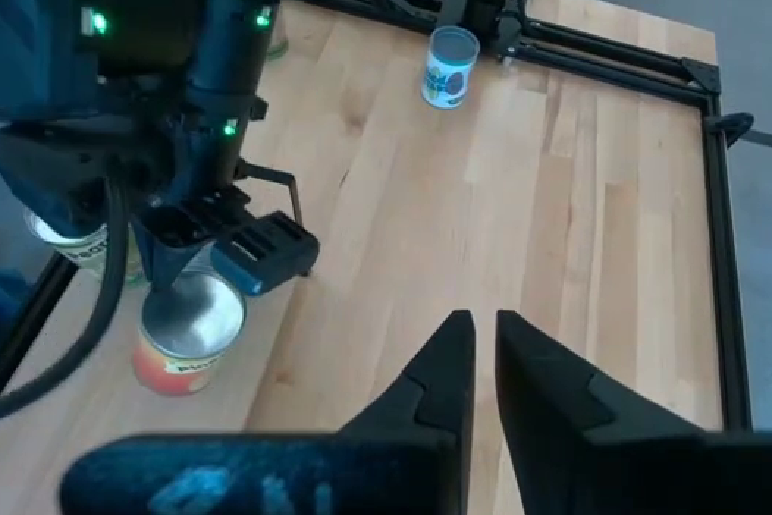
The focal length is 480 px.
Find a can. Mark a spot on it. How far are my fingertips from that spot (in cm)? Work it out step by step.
Where the fingertips would meet: pixel (478, 333), depth ≈ 10.9 cm
Can: pixel (193, 310), depth ≈ 33.2 cm
Ahead = object depth − fingertip depth = 33.2 − 10.9 = 22.3 cm
Right of the fingertips ≈ -17.8 cm
Down from the fingertips ≈ 2.2 cm
Distance = √(ahead² + right² + down²) = √(22.3² + (-17.8)² + 2.2²) = 28.6 cm
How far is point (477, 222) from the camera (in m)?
0.586
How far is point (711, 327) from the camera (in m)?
0.564
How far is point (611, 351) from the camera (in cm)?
53.5
